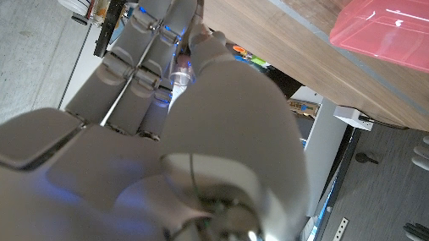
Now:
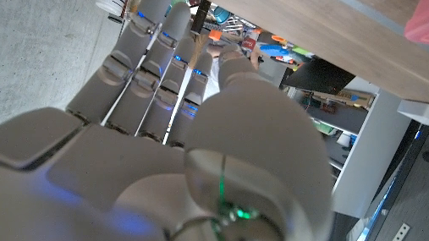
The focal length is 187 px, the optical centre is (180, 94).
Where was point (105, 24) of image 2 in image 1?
[69, 24]
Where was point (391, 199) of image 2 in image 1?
[333, 197]
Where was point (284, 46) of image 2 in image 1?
[245, 57]
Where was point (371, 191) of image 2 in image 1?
[318, 191]
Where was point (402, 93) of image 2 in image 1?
[336, 99]
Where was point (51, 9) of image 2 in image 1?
[3, 1]
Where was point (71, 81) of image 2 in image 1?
[25, 84]
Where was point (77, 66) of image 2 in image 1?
[33, 67]
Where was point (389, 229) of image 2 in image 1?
[333, 224]
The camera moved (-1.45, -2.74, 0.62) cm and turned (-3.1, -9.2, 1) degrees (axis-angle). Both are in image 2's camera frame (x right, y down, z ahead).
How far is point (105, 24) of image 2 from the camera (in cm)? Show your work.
Match in image 1: (69, 24)
Lens distortion: small, but non-square pixels can throw off triangulation
Estimated depth: about 150.3 cm
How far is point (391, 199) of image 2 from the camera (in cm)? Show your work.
Match in image 1: (333, 197)
Lens distortion: small, but non-square pixels can throw off triangulation
Estimated depth: about 159.4 cm
